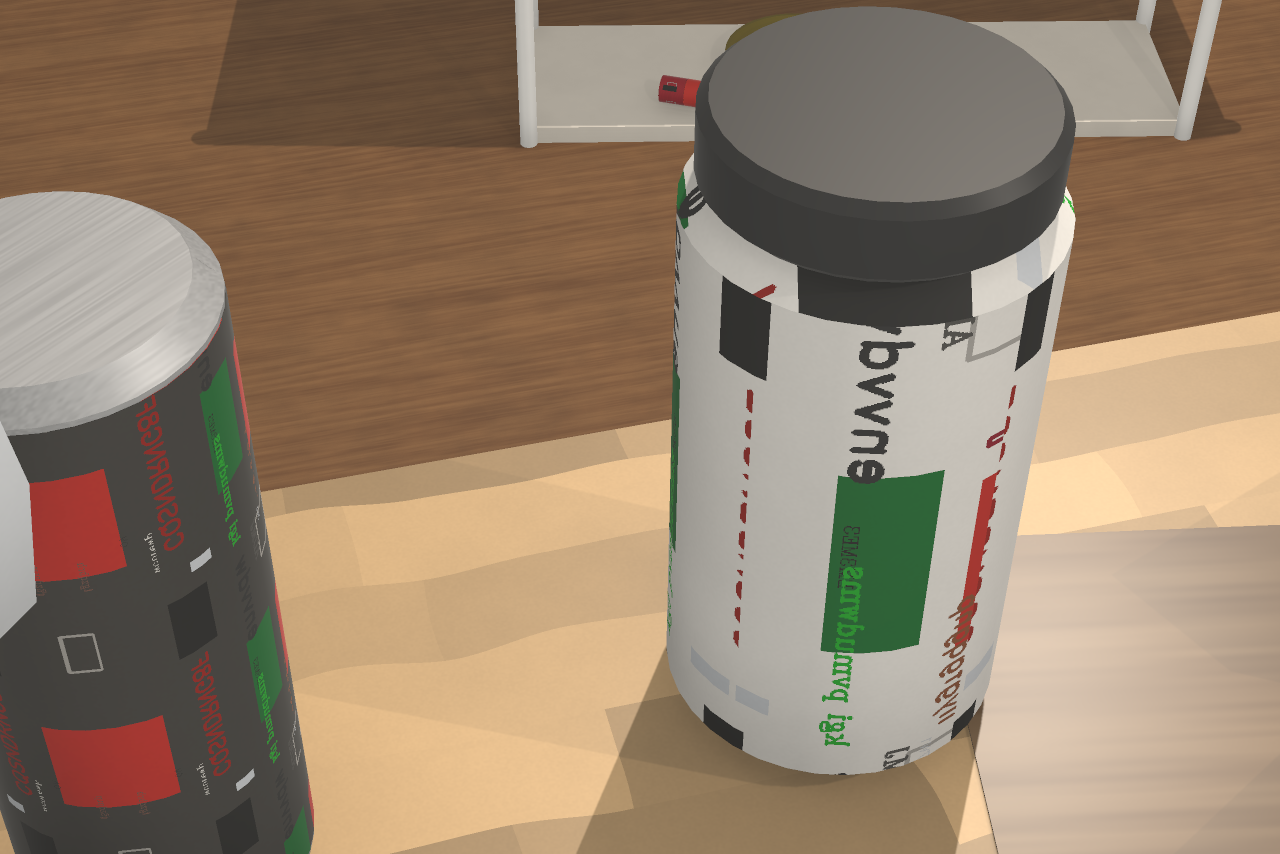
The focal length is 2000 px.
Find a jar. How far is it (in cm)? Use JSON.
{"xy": [858, 377], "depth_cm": 31.3}
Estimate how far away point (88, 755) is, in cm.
31.2
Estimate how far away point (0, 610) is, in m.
0.210
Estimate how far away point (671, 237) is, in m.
1.800
